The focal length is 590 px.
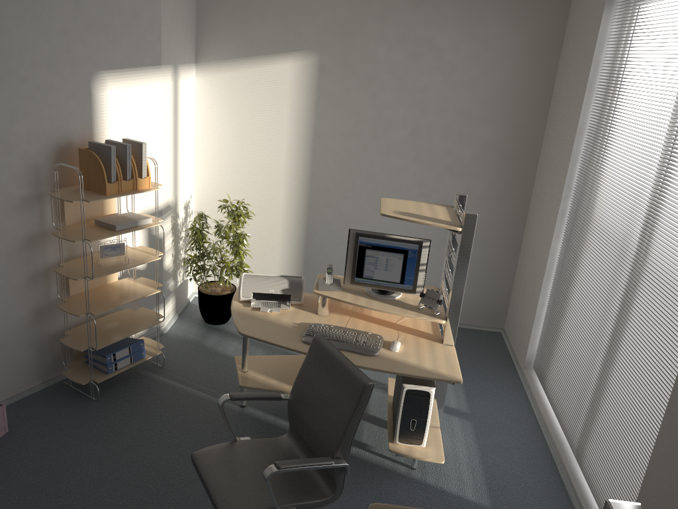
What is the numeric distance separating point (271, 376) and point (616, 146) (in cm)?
262

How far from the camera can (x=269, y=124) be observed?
510cm

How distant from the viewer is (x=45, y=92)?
11.6 feet

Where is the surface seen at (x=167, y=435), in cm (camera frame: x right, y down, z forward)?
(-107, 113, 367)

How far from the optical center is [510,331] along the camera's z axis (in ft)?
17.5

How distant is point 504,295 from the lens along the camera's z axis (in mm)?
5448

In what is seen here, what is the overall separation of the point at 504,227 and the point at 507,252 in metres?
0.24

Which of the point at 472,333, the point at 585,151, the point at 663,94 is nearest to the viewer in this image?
the point at 663,94

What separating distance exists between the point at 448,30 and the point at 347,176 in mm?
1451

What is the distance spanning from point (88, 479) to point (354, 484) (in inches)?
58.7

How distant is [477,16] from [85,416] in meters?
4.13

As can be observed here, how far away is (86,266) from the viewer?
366 centimetres

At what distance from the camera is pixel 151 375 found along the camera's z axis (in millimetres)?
4295

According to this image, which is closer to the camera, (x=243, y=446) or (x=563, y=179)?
(x=243, y=446)

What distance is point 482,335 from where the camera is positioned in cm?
544

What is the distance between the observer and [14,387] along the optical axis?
385cm

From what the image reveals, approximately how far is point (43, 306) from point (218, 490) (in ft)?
6.86

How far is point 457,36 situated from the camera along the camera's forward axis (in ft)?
15.6

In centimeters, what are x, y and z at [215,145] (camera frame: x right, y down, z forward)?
(-109, -96, 520)

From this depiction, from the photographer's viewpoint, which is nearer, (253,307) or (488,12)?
(253,307)

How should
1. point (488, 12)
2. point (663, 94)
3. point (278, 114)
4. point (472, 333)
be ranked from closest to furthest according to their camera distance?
point (663, 94) < point (488, 12) < point (278, 114) < point (472, 333)

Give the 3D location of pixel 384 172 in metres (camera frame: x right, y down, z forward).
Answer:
(0.40, -0.72, 5.16)

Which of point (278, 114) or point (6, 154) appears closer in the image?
point (6, 154)
